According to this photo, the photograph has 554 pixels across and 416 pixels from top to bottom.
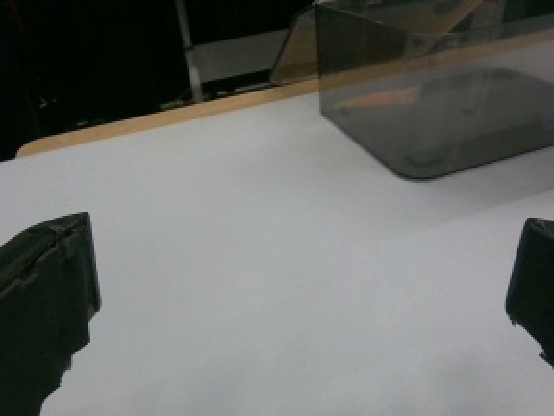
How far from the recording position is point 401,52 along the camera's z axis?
0.853 feet

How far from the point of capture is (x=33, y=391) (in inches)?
2.53

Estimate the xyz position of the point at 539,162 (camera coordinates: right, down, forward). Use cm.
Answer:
(18.9, -3.2, 30.6)

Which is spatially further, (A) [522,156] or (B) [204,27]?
(B) [204,27]

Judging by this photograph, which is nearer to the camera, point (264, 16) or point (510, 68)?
point (510, 68)

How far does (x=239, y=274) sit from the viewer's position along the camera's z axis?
0.235 metres

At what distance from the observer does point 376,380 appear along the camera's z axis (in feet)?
0.576

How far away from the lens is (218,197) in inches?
11.91

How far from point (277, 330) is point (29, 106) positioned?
1367 millimetres

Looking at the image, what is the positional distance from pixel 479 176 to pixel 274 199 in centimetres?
14.5

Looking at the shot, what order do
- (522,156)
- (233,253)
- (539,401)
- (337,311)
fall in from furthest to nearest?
(522,156), (233,253), (337,311), (539,401)

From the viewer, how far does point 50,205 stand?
31.2 cm

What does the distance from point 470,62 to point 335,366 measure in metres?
0.194

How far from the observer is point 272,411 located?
0.168 m

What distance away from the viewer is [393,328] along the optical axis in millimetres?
197

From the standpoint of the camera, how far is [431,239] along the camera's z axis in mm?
247

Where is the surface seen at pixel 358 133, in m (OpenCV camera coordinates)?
(0.066, -0.060, 0.345)

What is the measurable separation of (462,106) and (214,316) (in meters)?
0.201

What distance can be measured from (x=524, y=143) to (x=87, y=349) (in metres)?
0.314

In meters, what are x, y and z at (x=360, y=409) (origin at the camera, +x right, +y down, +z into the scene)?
(0.033, 0.081, 0.166)

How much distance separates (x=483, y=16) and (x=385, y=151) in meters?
0.242

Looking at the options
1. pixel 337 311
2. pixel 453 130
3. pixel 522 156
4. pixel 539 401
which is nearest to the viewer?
pixel 539 401
